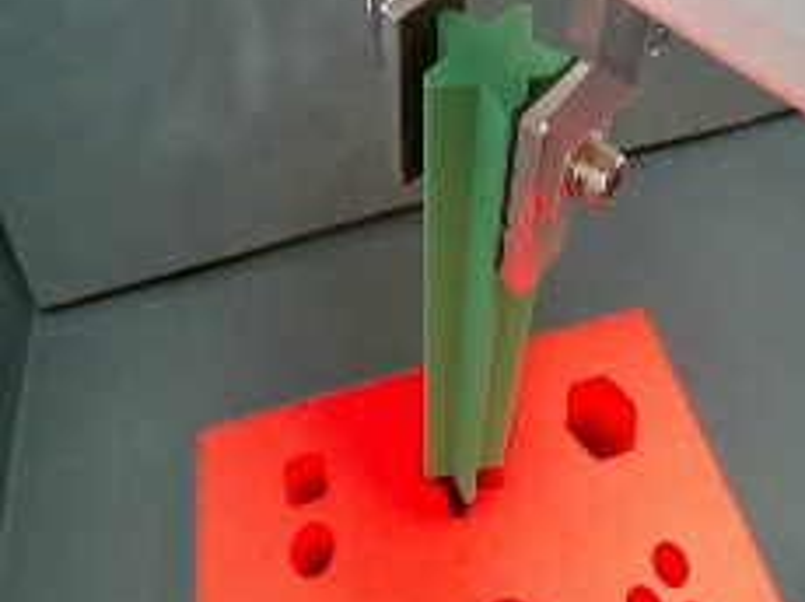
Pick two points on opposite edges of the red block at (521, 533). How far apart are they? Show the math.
Actual size ≈ 23.4 cm
Edges: (201, 533), (747, 533)
Size in pixels = 747 - 201 = 546 px
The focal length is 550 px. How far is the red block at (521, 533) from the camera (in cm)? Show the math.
Distance from the camera = focal length · actual size / size in pixels = 550 · 23.4 / 546 = 23.6 cm
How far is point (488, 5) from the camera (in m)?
0.38
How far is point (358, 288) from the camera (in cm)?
36.1
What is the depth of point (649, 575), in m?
0.23
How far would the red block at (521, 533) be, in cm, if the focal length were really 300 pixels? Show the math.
Distance from the camera = focal length · actual size / size in pixels = 300 · 23.4 / 546 = 12.9 cm
